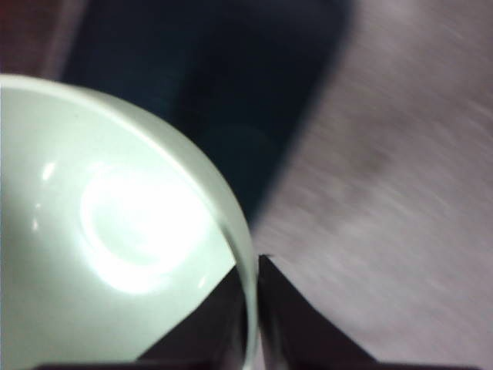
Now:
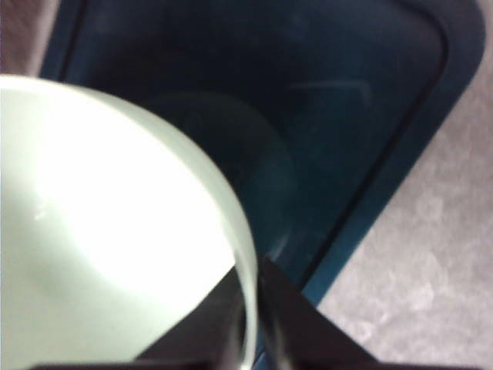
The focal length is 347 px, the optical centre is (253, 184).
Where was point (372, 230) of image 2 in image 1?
[303, 140]
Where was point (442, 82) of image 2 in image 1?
[338, 39]
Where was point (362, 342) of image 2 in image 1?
[301, 224]
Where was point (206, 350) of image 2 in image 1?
on the gripper
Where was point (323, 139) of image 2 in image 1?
[269, 78]
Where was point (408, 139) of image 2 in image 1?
[321, 76]
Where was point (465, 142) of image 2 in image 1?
[356, 78]
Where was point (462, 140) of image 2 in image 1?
[354, 77]
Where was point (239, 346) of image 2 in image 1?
on the gripper
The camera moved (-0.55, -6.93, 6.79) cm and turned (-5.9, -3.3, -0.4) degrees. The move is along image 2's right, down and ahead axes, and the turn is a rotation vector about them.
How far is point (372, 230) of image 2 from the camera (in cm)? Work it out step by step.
Match in image 1: (303, 140)
Lens distortion: small
Corrected for the turn = (303, 140) rotated by (5.9, 3.3, 0.4) degrees = (325, 103)
Parallax in y = 103 - 230 = -127 px
Pixels from centre = 103 - 184 = -81 px
Depth = (focal length × move down - pixels from centre × move ahead) / parallax = (347 × (-6.93) - (-81) × 6.79) / (-127) = (-2404.71 - (-549.99)) / (-127) = -1854.72 / (-127) = 14.6 cm
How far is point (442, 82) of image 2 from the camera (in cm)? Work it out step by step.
Match in image 1: (338, 39)
Lens distortion: small
Corrected for the turn = (338, 39) rotated by (5.9, 3.3, 0.4) degrees = (366, -7)
Parallax in y = -7 - 82 = -89 px
Pixels from centre = -7 - 184 = -191 px
Depth = (focal length × move down - pixels from centre × move ahead) / parallax = (347 × (-6.93) - (-191) × 6.79) / (-89) = (-2404.71 - (-1296.89)) / (-89) = -1107.82 / (-89) = 12.4 cm
